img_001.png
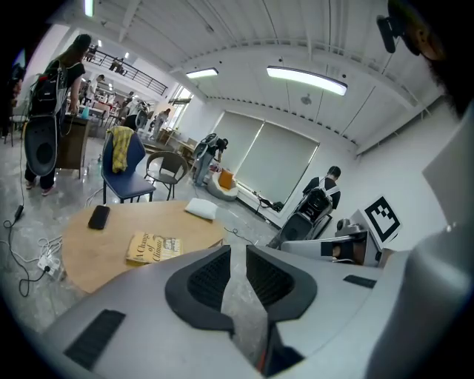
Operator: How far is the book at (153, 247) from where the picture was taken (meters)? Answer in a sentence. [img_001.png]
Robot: The estimated depth of the book at (153, 247) from the camera is 0.39m.
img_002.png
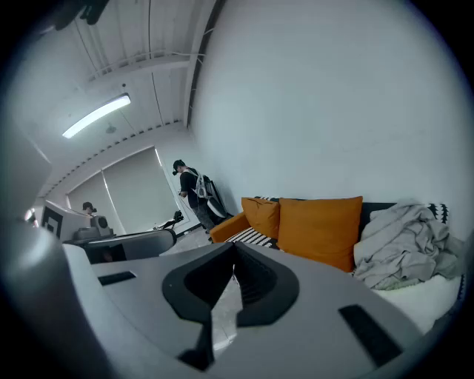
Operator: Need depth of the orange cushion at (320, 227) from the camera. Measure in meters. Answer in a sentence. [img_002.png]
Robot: The z-distance from the camera to the orange cushion at (320, 227) is 0.49m.
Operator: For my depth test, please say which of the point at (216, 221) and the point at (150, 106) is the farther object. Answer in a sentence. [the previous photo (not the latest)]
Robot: Between the point at (216, 221) and the point at (150, 106), the object deeper in the scene is the point at (150, 106).
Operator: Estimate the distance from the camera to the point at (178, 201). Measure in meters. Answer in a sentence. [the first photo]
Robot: From the lens, the point at (178, 201) is about 0.87m away.
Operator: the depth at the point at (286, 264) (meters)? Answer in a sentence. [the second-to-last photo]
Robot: From the look of it, the point at (286, 264) is 0.07m from the camera.
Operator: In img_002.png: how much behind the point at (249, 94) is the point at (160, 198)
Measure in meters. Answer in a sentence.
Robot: Compared with the point at (249, 94), the point at (160, 198) is farther from the lens by 1.88m.
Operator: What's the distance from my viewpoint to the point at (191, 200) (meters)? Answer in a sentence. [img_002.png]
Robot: The depth of the point at (191, 200) is 1.86m.
